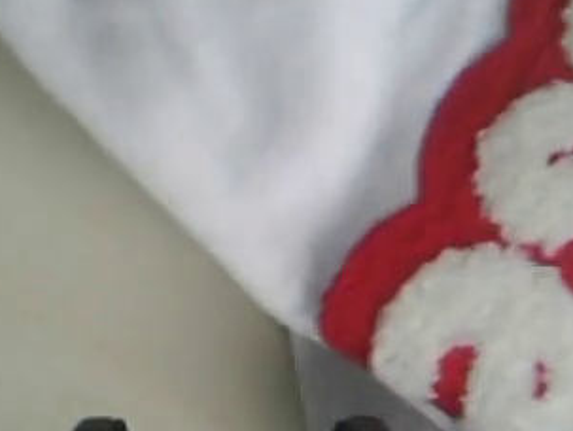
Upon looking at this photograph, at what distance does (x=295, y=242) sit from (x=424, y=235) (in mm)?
30

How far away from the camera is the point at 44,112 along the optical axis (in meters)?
0.226

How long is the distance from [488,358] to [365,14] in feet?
0.276

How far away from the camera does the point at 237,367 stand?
0.234m

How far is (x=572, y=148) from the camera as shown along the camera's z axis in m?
0.212

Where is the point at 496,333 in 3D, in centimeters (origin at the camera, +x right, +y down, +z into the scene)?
(4.9, 2.8, 22.1)

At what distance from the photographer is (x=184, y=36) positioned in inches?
8.36

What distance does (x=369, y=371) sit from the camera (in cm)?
22.7

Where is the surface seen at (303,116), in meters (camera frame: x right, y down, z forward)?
(0.004, -0.023, 0.214)

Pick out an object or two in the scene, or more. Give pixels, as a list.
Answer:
- red band (443, 189)

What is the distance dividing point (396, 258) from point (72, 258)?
80 millimetres

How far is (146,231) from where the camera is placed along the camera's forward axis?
22.9 centimetres

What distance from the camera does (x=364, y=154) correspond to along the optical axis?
21.9cm

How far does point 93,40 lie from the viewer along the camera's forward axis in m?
0.215

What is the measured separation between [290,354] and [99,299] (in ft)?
0.165
